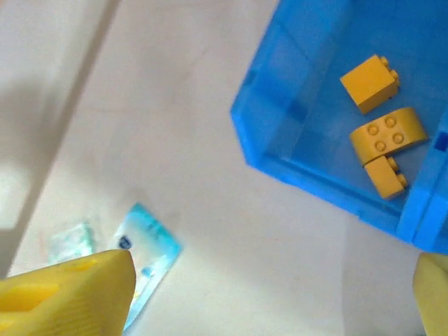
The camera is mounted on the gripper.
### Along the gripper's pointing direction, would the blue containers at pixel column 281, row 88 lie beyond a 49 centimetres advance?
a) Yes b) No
b

